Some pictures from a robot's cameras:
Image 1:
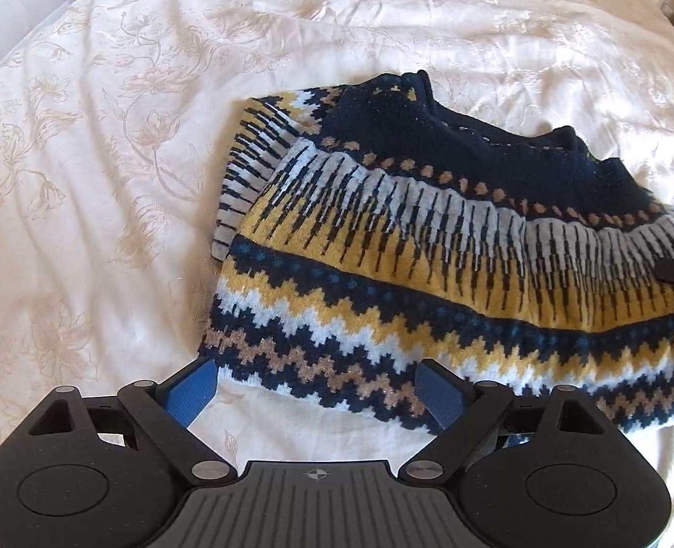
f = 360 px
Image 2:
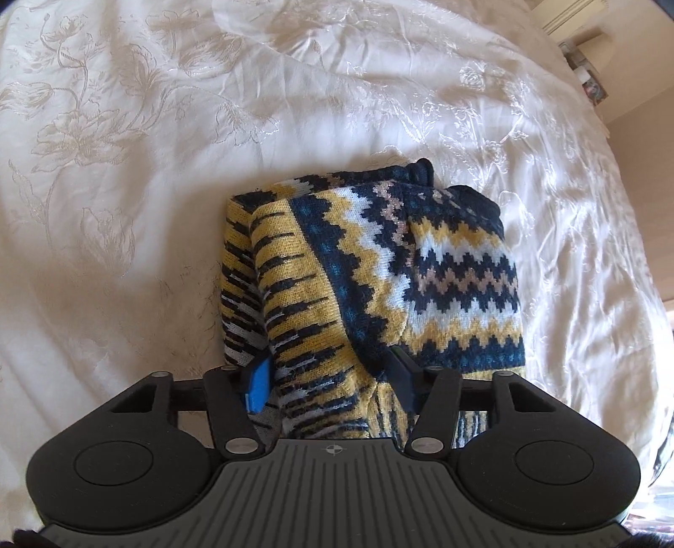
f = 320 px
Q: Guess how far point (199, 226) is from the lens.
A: 16.4 cm
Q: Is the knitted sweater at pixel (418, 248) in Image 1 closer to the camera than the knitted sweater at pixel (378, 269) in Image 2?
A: no
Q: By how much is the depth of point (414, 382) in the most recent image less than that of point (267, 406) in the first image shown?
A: 9.7 cm
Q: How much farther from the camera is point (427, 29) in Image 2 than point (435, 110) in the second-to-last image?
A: 6.3 cm
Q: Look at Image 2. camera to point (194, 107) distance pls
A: 17.1 cm
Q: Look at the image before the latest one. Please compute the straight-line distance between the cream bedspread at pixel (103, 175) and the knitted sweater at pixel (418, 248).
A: 25.0 cm
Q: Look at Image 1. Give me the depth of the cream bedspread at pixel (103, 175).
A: 24.3 cm
